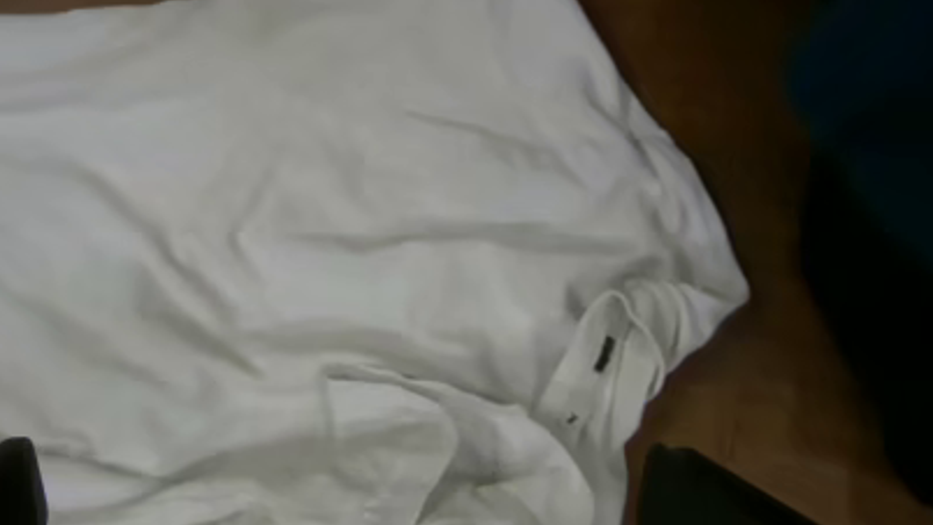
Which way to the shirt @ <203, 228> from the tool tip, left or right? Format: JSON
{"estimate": "left"}

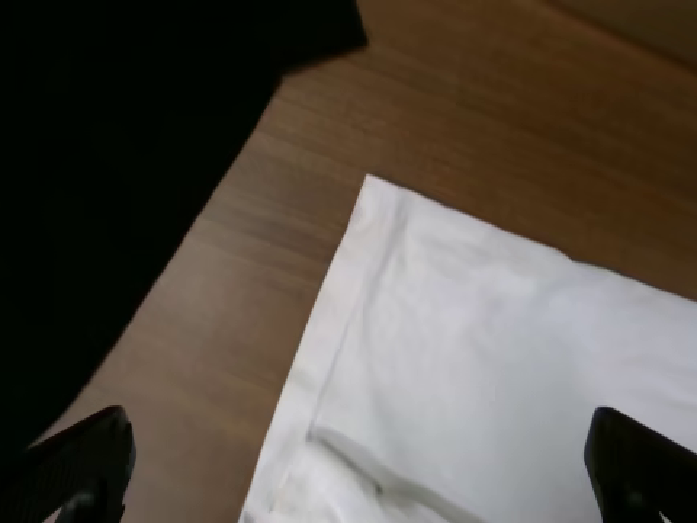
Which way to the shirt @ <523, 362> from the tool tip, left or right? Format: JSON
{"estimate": "right"}

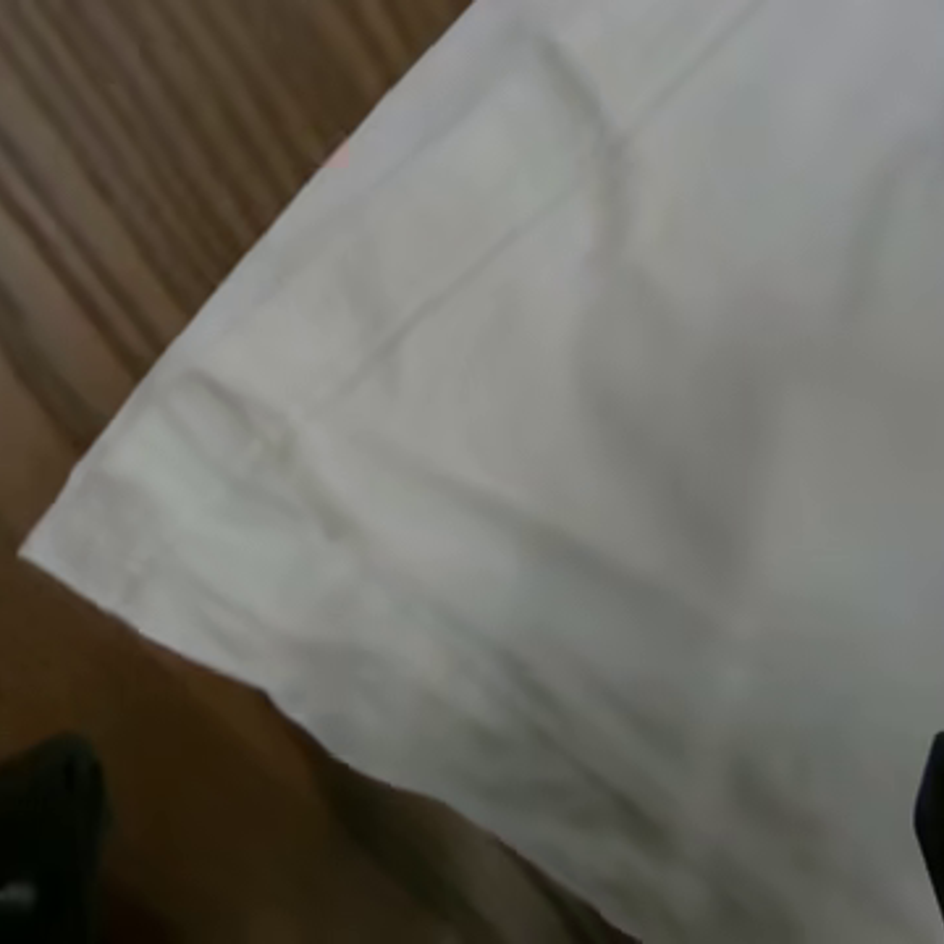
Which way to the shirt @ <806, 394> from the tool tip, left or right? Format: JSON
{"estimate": "right"}

